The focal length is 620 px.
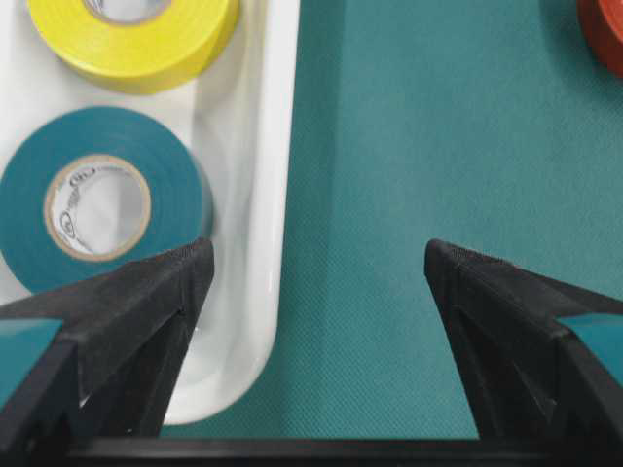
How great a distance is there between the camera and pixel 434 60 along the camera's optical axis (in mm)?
234

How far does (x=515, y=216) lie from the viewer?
224 millimetres

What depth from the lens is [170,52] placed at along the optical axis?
218 mm

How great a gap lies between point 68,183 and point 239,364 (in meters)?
0.093

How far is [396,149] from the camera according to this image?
0.229 metres

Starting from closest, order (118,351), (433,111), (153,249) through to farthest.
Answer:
(118,351) → (153,249) → (433,111)

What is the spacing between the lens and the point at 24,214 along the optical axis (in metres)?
0.213

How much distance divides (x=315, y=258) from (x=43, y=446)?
0.482 feet

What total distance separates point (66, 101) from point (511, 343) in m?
0.193

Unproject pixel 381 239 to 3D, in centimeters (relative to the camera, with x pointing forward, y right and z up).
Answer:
(22.4, 2.8, -0.4)

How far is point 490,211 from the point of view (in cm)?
22.4

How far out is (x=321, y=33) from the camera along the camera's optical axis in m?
0.238

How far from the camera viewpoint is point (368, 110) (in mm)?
232

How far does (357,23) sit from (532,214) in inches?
3.83

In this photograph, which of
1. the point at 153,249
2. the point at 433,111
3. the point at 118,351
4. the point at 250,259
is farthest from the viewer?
the point at 433,111

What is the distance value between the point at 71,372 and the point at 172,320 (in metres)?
0.052

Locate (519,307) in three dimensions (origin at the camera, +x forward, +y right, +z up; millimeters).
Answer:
(108, 38, -14)

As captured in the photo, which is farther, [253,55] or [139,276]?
[253,55]

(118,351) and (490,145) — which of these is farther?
(490,145)

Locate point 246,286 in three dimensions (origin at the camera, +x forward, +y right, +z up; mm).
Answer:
(186, -17, -17)

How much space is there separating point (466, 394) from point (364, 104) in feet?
0.418

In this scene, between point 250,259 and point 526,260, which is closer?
point 250,259

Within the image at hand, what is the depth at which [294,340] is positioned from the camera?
0.220 m
